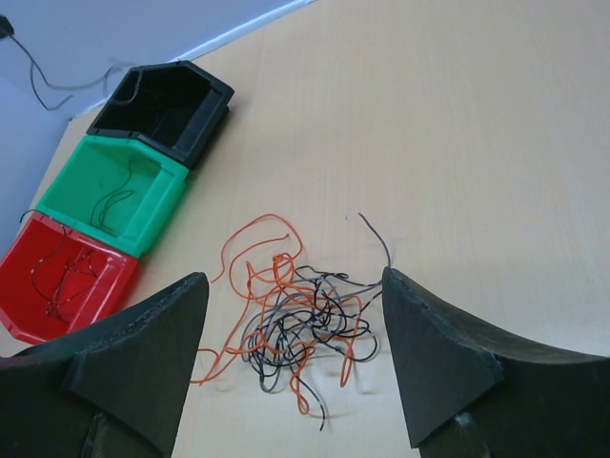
Operator: what is distance between pixel (458,51) and pixel (228,190)
1. 11.3 inches 2. 102.4 inches 3. 49.1 inches 4. 23.5 inches
Robot: 1
Operator: Estimate the true distance between pixel (354,317) and pixel (291,392).
1. 2.1 inches 2. 3.0 inches
Robot: 2
Operator: Which of pixel (533,288) and pixel (303,172) is at the front, depth-wise?
1. pixel (303,172) 2. pixel (533,288)
Robot: 2
Operator: Pixel (228,190) — depth?
1. 28.7 inches 2. 17.4 inches 3. 47.2 inches 4. 77.5 inches
Robot: 2
Operator: Judging from the image, how far is pixel (533,288) from pixel (303,172)?
1. 9.4 inches 2. 18.2 inches
Robot: 1
